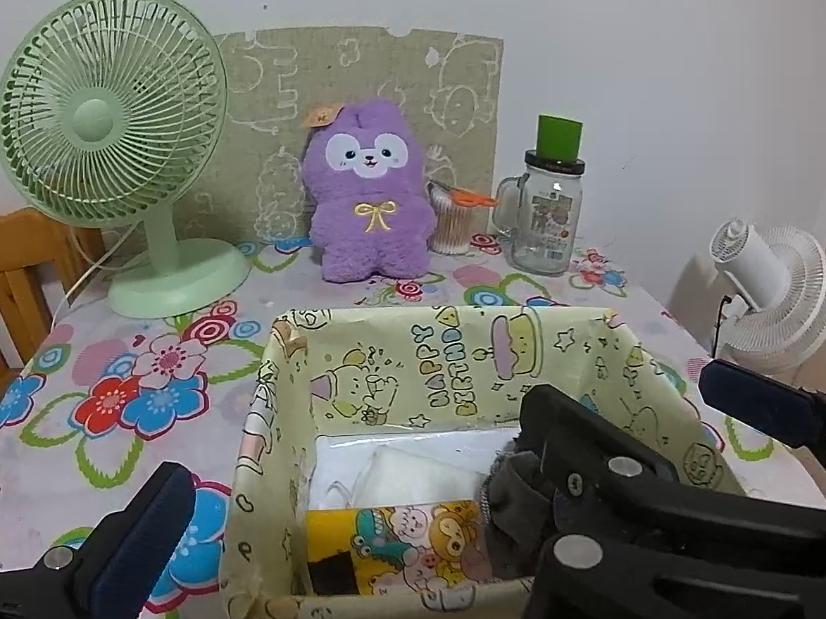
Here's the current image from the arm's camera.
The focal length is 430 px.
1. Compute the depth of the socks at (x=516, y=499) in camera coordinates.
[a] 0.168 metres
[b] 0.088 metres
[a]
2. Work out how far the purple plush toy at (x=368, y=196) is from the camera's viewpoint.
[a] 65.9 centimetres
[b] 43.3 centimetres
[b]
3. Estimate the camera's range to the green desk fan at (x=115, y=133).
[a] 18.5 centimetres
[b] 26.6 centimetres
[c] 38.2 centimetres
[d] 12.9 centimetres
[b]
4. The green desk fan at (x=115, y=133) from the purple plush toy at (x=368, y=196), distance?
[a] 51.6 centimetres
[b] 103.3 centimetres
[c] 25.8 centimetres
[c]
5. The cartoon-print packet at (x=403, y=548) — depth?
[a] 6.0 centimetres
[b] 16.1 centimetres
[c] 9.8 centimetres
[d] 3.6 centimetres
[b]
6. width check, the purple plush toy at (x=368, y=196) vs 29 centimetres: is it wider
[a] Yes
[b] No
[b]
